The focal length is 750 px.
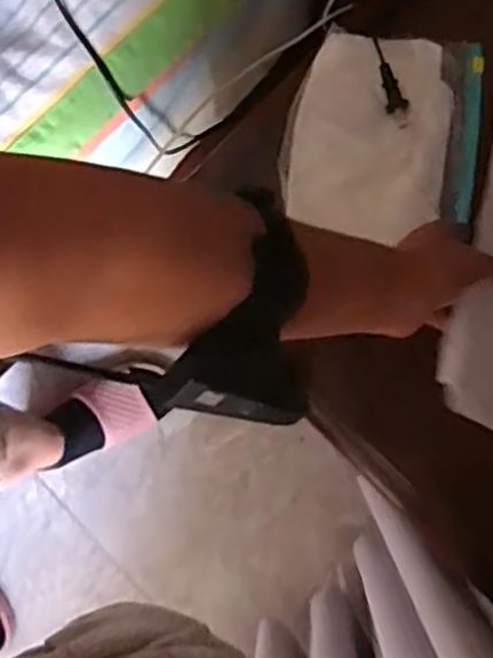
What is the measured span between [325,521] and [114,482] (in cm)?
32.7

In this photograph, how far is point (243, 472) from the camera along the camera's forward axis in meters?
1.249

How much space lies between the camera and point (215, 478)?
1248mm

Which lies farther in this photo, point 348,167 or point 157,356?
point 157,356

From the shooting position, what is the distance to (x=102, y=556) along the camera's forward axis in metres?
1.225

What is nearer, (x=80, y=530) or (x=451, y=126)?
(x=451, y=126)

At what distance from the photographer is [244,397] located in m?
0.374

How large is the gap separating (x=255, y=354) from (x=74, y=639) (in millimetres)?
263

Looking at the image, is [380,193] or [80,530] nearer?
[380,193]

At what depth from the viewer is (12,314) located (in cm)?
31.1

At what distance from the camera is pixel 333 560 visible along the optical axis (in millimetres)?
1218

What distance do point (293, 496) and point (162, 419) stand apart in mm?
235

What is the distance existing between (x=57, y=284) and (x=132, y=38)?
38.1 cm

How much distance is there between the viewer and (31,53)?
2.057 feet

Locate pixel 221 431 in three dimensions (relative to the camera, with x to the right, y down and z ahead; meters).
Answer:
(-0.036, 0.151, 1.249)

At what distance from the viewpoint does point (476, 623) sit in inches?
25.04

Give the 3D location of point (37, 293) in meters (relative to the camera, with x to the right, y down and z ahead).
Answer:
(-0.082, -0.016, 0.309)

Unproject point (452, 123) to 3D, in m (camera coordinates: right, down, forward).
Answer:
(0.176, -0.176, 0.610)

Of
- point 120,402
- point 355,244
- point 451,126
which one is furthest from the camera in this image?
point 120,402

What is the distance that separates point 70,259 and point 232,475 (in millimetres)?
976

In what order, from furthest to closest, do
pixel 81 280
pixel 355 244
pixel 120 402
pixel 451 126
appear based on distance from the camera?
pixel 120 402, pixel 451 126, pixel 355 244, pixel 81 280

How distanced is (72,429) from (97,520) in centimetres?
14.0

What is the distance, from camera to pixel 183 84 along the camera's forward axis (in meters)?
0.752
